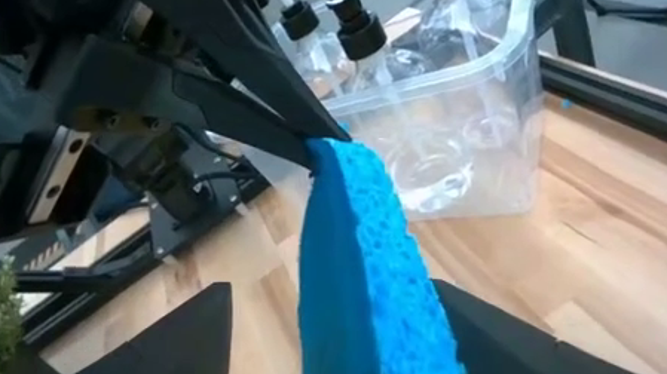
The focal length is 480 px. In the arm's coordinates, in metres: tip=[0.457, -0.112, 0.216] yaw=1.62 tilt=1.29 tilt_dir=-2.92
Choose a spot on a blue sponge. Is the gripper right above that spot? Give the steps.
Blue sponge: pixel (384, 371)
Going straight down, the gripper lands at: (332, 299)
Error right in the image: about 0.016 m
Error up in the image: about -0.037 m
Image right, in the arm's axes = (cos(yaw), sin(yaw)) = (cos(1.62), sin(1.62)) = (-0.049, 0.999)
Image up, in the arm's axes = (-sin(yaw), cos(yaw)) = (-0.999, -0.049)
Move = error right * image right + error up * image up = 0.016 * (-0.049, 0.999) + (-0.037) * (-0.999, -0.049) = (0.036, 0.018) m
Goal = tip + move = (0.457, -0.112) + (0.036, 0.018) = (0.493, -0.094) m
Length of the move = sqrt(0.036^2 + 0.018^2) = 0.040 m
Lined up (within 0.02 m)? 0.040 >= 0.02, so no
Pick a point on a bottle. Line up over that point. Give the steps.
Bottle: pixel (314, 57)
Going straight down, the gripper lands at: (332, 299)
Error right in the image: about -0.030 m
Error up in the image: about 0.355 m
Image right, in the arm's axes = (cos(yaw), sin(yaw)) = (cos(1.62), sin(1.62)) = (-0.049, 0.999)
Image up, in the arm's axes = (-sin(yaw), cos(yaw)) = (-0.999, -0.049)
Move = error right * image right + error up * image up = -0.030 * (-0.049, 0.999) + 0.355 * (-0.999, -0.049) = (-0.353, -0.047) m
Goal = tip + move = (0.457, -0.112) + (-0.353, -0.047) = (0.104, -0.159) m
Length of the move = sqrt((-0.353)^2 + (-0.047)^2) = 0.356 m
Already lined up (within 0.02 m)? 0.356 >= 0.02, so no
